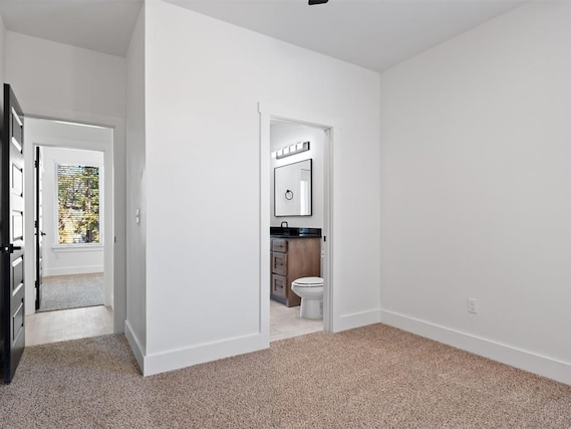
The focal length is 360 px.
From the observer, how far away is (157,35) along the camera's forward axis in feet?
8.35

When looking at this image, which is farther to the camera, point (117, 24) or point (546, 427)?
point (117, 24)

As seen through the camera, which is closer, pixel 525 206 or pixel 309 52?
pixel 525 206

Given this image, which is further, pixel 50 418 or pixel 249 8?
pixel 249 8

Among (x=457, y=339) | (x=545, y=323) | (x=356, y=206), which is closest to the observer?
(x=545, y=323)

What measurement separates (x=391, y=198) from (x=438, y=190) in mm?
539

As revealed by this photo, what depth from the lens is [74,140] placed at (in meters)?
4.54

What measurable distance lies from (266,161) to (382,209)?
1.48 metres

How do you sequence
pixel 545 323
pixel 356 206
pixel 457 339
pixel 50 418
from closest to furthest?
1. pixel 50 418
2. pixel 545 323
3. pixel 457 339
4. pixel 356 206

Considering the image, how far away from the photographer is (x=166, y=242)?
8.40 ft

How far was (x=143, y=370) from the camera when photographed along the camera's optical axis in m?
2.45

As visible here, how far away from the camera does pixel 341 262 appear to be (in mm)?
3551

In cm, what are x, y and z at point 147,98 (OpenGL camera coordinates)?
(-98, 81, -252)

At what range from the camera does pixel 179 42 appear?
264 centimetres

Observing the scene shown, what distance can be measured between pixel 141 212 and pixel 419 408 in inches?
85.9

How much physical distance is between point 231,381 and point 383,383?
0.99 meters

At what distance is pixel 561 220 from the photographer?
2475 mm

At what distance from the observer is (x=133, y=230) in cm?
299

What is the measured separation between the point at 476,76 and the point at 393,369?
7.78 ft

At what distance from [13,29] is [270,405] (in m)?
3.48

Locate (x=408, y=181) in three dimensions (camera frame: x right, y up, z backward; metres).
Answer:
(1.19, 0.32, -3.55)

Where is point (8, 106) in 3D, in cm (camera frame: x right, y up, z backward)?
(-177, 69, -226)

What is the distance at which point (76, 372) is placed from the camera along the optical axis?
2491 mm
